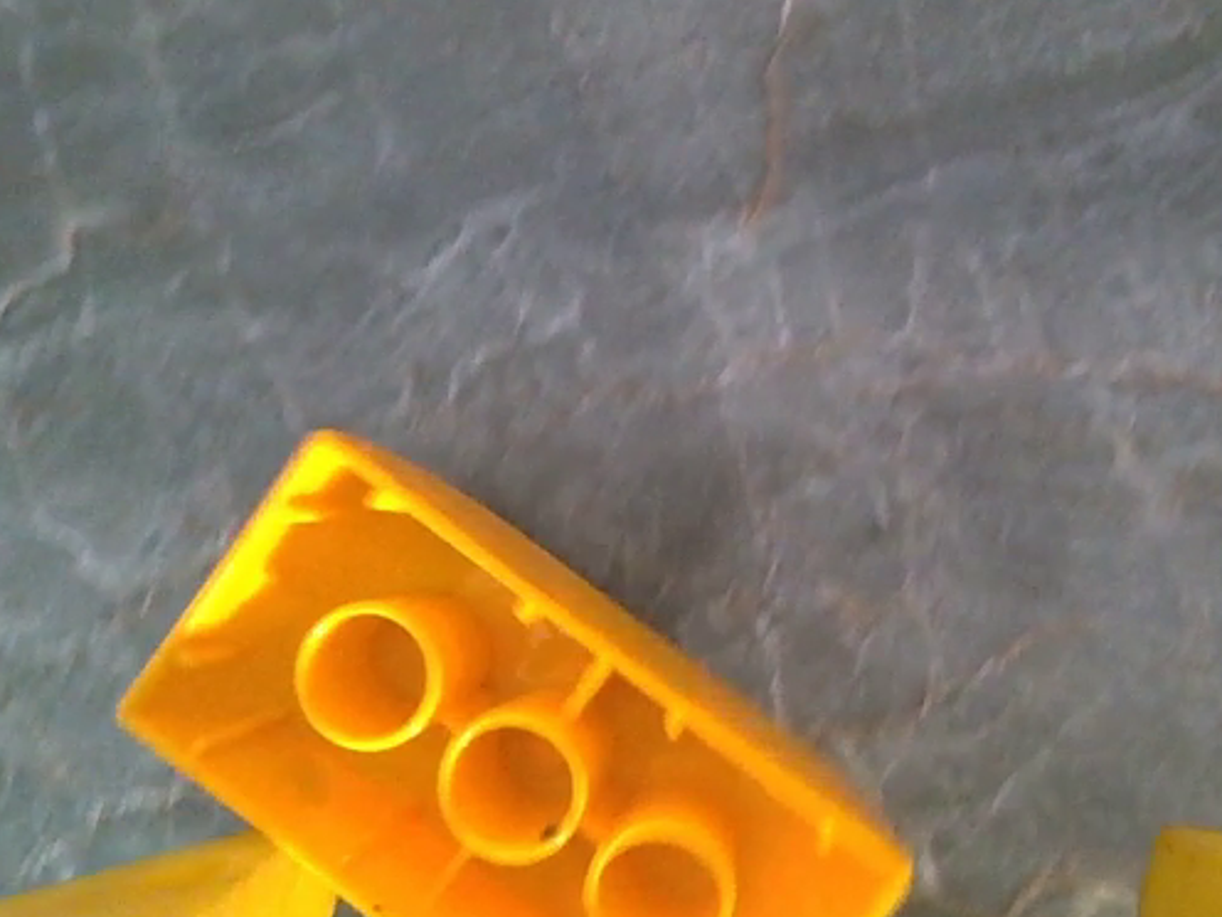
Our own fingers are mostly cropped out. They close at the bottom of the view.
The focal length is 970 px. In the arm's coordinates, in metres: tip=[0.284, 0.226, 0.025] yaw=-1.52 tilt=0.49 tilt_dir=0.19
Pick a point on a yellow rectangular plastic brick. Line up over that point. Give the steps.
Yellow rectangular plastic brick: at (516, 841)
Spot straight below the gripper: (740, 874)
Error right in the picture ≈ -0.019 m
Error up in the picture ≈ 0.006 m
Picture right, in the arm's axes = (cos(yaw), sin(yaw)) = (cos(-1.52), sin(-1.52)) = (0.051, -0.999)
Picture up, in the arm's axes = (-sin(yaw), cos(yaw)) = (0.999, 0.051)
Move = error right * picture right + error up * picture up = -0.019 * (0.051, -0.999) + 0.006 * (0.999, 0.051) = (0.005, 0.019) m
Target = tip + move = (0.284, 0.226) + (0.005, 0.019) = (0.289, 0.245) m
Length of the move = sqrt(0.005^2 + 0.019^2) = 0.01965 m
Already lined up (within 0.02 m)? 0.01965 < 0.02, so yes
